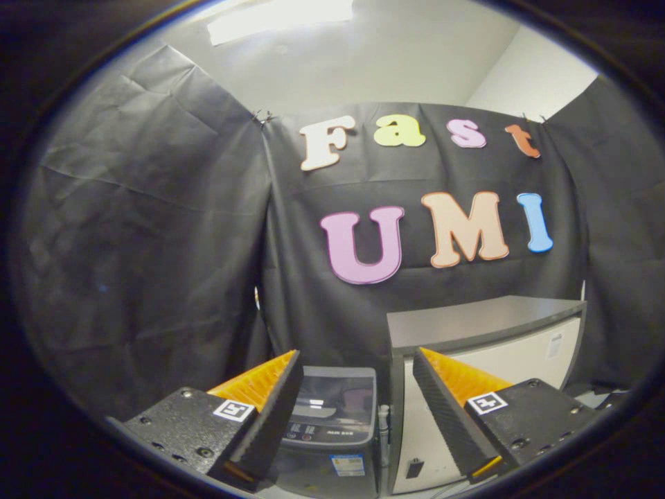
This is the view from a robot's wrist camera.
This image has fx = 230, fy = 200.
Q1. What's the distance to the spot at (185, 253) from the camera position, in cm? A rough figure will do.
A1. 53 cm

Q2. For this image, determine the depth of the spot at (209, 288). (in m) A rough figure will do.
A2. 0.58 m

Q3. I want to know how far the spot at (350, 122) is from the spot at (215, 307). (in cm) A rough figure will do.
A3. 90 cm

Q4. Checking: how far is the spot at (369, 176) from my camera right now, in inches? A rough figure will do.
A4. 28 in

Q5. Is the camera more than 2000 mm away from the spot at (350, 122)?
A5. no

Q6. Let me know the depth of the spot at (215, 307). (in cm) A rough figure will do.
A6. 58 cm

